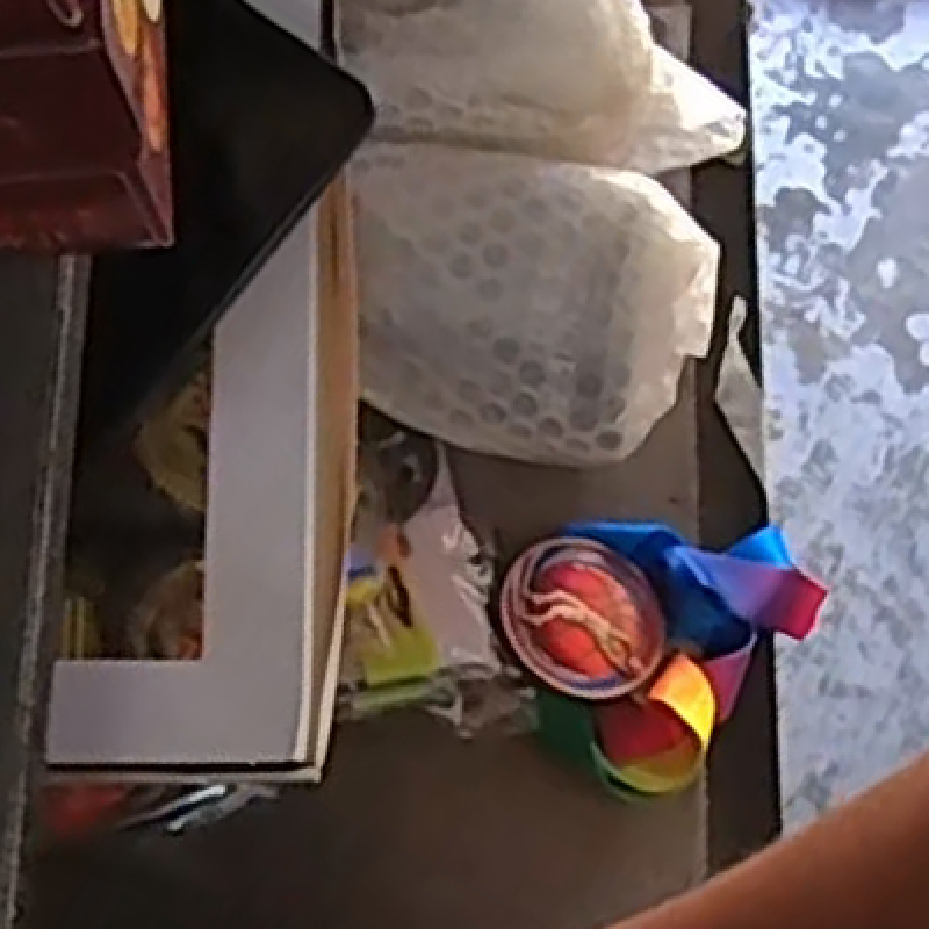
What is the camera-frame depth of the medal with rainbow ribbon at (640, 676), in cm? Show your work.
Opposite edges: (493, 608), (823, 608)
Physical size across the line of sight ≈ 12.7 cm
Size in pixels = 823 - 493 = 330 px
Focal length ≈ 1550 px
Distance from the camera = focal length * physical size / size in pixels = 1550 * 12.7 / 330 = 59.7 cm
